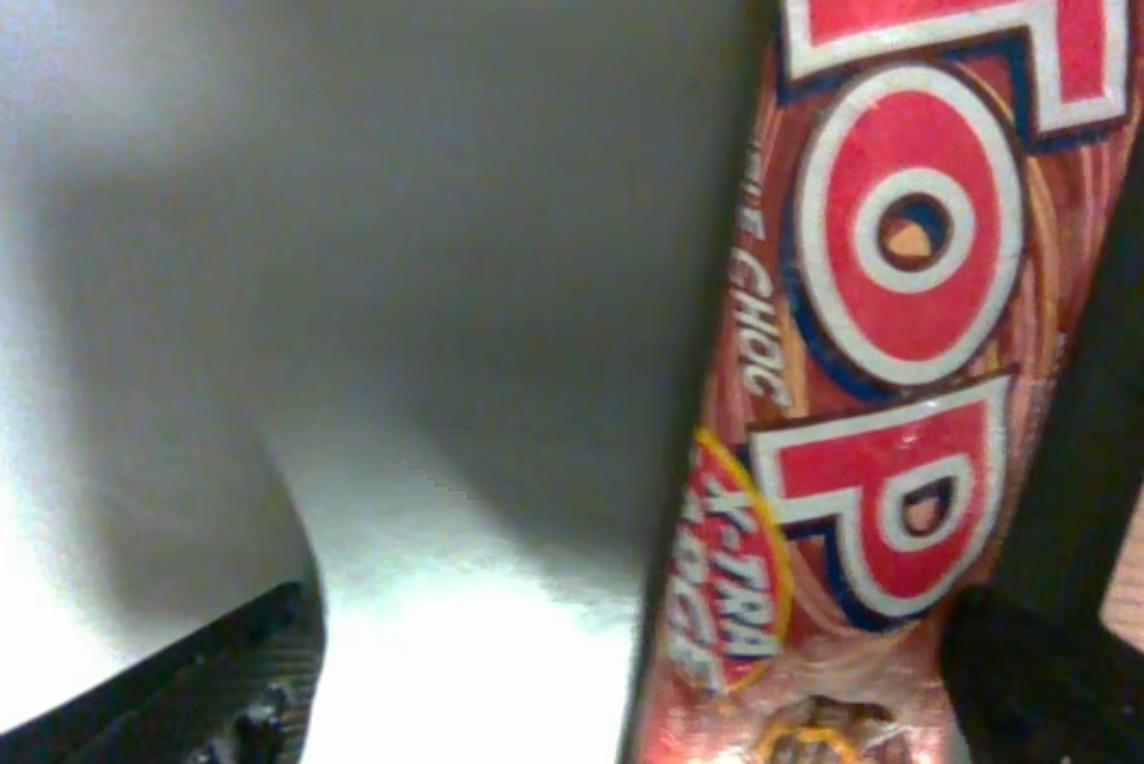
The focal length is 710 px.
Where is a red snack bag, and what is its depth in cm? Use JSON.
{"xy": [956, 91], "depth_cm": 7.1}
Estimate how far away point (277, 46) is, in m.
0.081
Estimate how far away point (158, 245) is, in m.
0.085
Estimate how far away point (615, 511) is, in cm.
9.8
